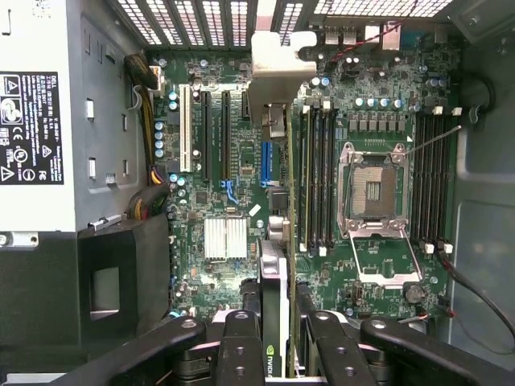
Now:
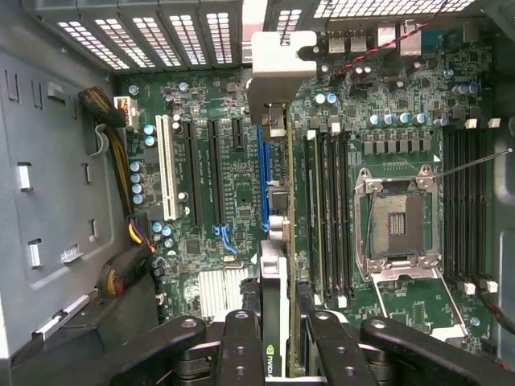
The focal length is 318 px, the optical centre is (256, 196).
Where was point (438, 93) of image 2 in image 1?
[413, 85]
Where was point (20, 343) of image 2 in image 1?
[81, 226]
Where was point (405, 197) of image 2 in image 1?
[382, 169]
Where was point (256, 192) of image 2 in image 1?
[257, 155]
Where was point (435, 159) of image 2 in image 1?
[408, 139]
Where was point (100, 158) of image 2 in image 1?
[133, 113]
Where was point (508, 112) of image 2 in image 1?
[470, 104]
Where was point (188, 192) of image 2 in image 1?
[201, 151]
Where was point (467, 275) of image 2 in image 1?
[429, 238]
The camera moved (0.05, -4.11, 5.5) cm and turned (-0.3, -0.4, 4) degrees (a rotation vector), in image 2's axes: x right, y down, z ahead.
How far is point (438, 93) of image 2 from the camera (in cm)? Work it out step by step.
Same point in image 1: (413, 85)
Lens distortion: small
Without the rotation = (413, 85) rotated by (0.3, 0.4, -4) degrees = (408, 72)
Disparity in x = 408 - 438 = -30 px
Pixels from centre = 408 - 256 = 152 px
Depth = (focal length * move right - pixels from centre * move ahead) / disparity = (318 * 0.05 - 152 * 5.5) / (-30) = (15.9 - 836) / (-30) = -820.1 / (-30) = 27.3 cm
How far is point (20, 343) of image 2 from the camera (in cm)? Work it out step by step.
Same point in image 1: (81, 226)
Lens distortion: small
Without the rotation = (81, 226) rotated by (0.3, 0.4, -4) degrees = (86, 236)
Disparity in y = 236 - 343 = -107 px
Pixels from centre = 236 - 196 = 40 px
Depth = (focal length * move down - pixels from centre * move ahead) / disparity = (318 * (-4.11) - 40 * 5.5) / (-107) = (-1306.98 - 220) / (-107) = -1526.98 / (-107) = 14.3 cm
